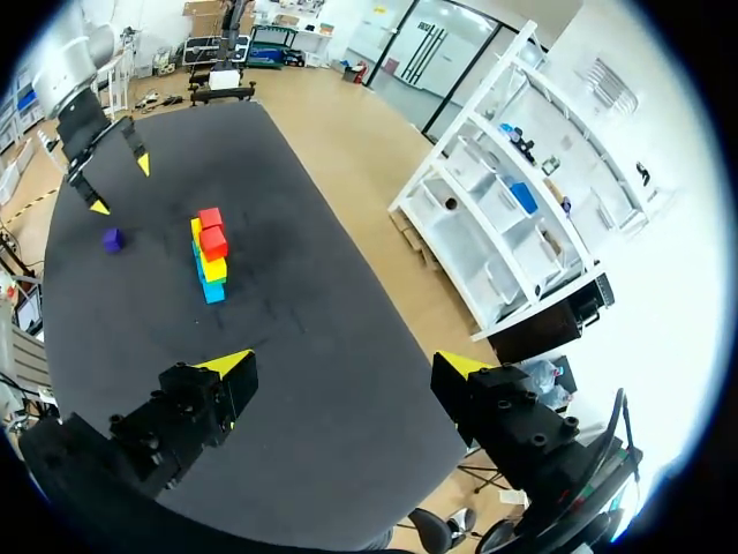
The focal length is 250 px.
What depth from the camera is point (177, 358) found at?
0.268m

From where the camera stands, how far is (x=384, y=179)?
1942 millimetres

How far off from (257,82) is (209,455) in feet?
10.577

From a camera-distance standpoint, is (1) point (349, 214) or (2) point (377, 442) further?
(1) point (349, 214)

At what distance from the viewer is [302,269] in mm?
429

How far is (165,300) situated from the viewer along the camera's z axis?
0.298m

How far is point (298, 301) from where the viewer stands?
39.5 centimetres

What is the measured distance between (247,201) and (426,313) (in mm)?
1249

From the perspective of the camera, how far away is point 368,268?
48.8 cm

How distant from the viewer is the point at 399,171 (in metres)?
2.108

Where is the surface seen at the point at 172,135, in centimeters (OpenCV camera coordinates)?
(-49.2, -36.2, 45.1)

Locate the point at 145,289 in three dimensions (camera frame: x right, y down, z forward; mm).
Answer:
(-336, 33, 288)

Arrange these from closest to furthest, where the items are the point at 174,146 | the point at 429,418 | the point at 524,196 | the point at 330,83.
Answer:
the point at 429,418, the point at 174,146, the point at 524,196, the point at 330,83

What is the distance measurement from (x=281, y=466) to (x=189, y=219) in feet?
1.464

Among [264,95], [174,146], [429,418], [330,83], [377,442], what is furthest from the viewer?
[330,83]

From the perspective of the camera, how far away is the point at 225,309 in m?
0.337

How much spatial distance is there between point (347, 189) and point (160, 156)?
139.1 cm

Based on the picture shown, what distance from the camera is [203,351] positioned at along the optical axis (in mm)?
292

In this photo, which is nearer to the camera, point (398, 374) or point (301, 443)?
point (301, 443)

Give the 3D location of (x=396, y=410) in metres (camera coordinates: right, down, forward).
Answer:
(0.073, 0.241, 0.361)

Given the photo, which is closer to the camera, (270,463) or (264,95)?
(270,463)

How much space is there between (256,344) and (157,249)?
246 millimetres

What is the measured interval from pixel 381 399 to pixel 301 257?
11.29 inches
